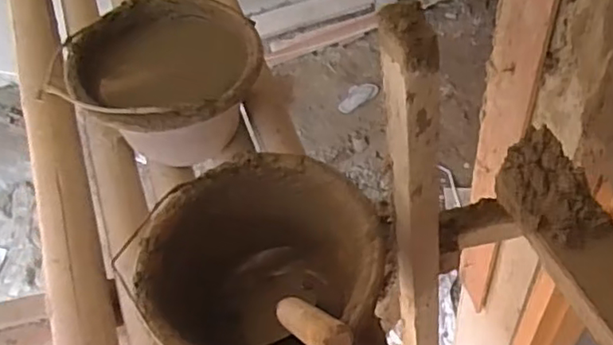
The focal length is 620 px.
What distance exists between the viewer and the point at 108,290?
826 mm

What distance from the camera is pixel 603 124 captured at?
2.154 feet

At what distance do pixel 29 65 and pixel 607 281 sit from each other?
100.3 centimetres

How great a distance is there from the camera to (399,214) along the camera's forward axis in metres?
0.70

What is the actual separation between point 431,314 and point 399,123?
322 millimetres

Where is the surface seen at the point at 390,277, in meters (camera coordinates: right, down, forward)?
(0.119, 0.148, 0.878)

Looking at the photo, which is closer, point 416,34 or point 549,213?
point 549,213

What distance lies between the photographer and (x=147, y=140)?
896 millimetres

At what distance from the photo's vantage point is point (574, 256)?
0.47 meters

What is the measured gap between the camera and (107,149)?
3.115 ft

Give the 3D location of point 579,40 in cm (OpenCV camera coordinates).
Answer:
(29.8, -14.3, 65.2)

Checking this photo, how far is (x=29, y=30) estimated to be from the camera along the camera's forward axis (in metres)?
1.15

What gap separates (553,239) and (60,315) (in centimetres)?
59.3

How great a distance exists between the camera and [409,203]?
0.67m

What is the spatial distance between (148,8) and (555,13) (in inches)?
22.44

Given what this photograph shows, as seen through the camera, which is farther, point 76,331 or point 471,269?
point 471,269

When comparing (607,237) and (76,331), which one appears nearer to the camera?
(607,237)

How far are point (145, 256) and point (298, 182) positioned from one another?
0.610ft

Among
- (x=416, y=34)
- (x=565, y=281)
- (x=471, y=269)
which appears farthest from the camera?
(x=471, y=269)

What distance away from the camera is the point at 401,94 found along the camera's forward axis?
57.7 centimetres

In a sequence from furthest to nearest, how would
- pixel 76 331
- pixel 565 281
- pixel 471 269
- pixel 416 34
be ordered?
pixel 471 269 > pixel 76 331 > pixel 416 34 > pixel 565 281

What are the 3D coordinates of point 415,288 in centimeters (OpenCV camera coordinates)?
(13.6, 14.5, 77.2)

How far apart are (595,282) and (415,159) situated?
0.742 feet
